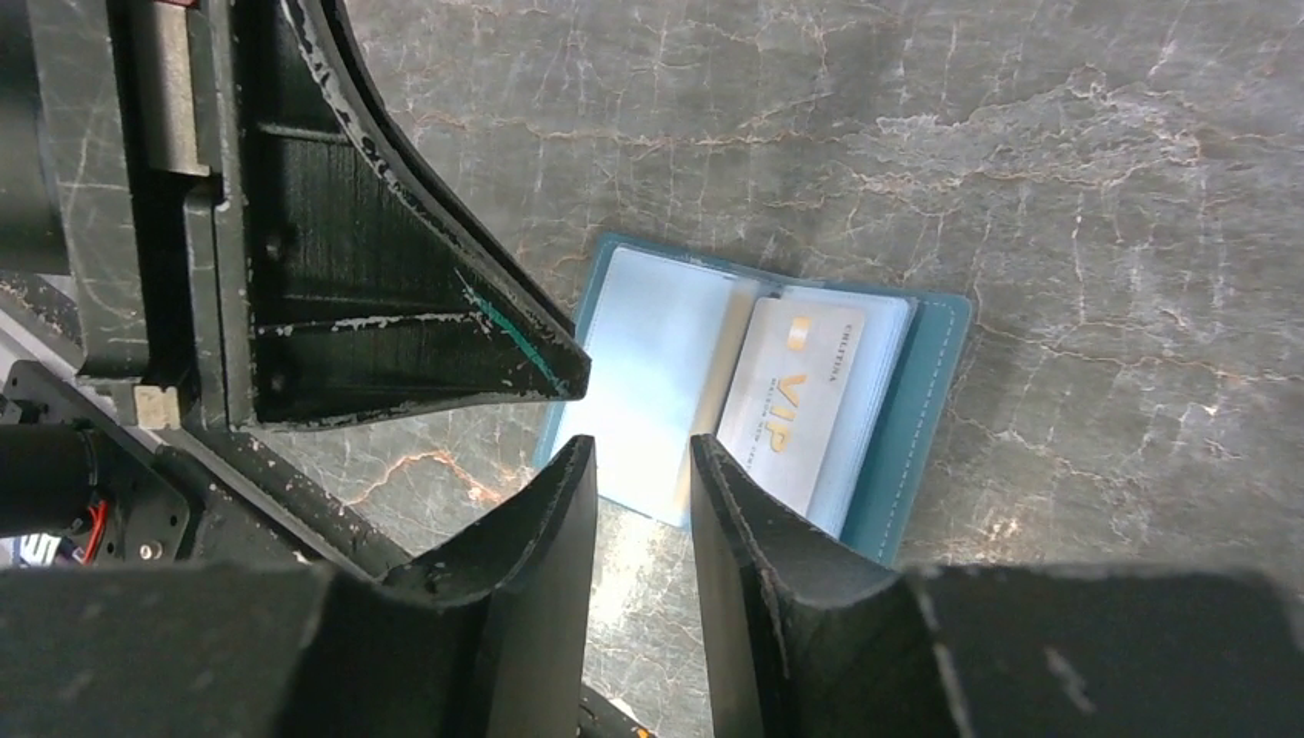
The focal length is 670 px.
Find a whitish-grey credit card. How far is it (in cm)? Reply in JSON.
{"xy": [803, 334], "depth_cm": 22.8}
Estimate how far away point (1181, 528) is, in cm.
19.8
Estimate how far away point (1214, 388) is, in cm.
19.7
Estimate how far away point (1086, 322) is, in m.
0.211
